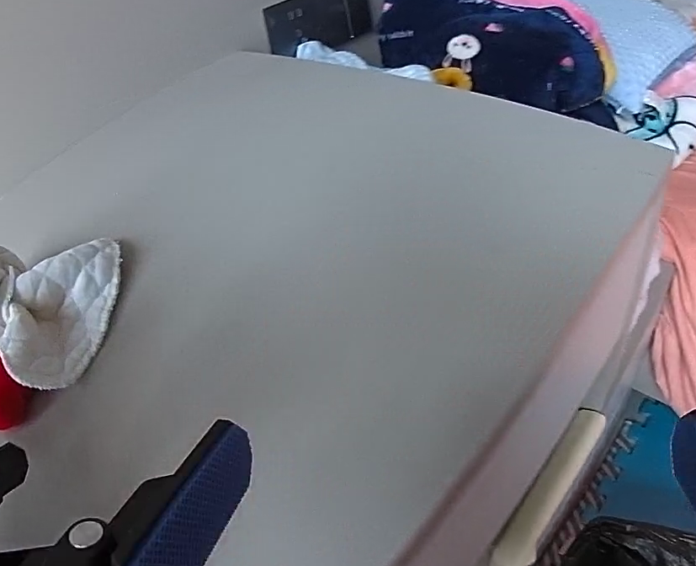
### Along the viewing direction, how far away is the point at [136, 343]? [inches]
10.0 in.

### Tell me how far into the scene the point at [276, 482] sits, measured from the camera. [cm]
18.6 cm.

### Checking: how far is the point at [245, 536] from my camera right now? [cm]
17.3 cm.

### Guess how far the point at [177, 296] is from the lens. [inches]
10.7 in.

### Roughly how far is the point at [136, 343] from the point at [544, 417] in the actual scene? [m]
0.215 m.

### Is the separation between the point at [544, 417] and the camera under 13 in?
Yes.

